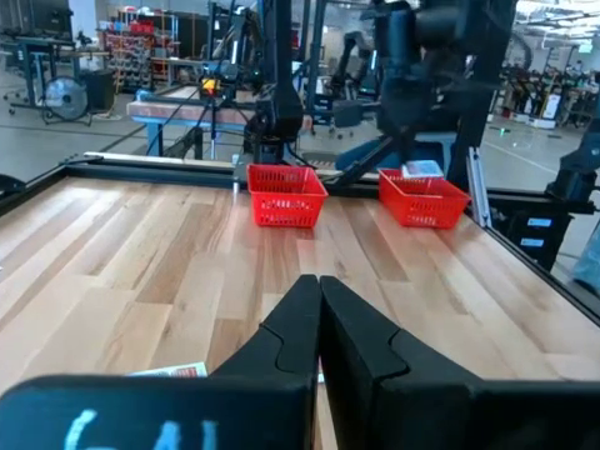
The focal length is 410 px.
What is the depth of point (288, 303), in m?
0.086
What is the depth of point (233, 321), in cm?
39.2
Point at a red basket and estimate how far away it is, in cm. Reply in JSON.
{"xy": [281, 204], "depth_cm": 59.8}
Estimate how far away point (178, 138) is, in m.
2.447
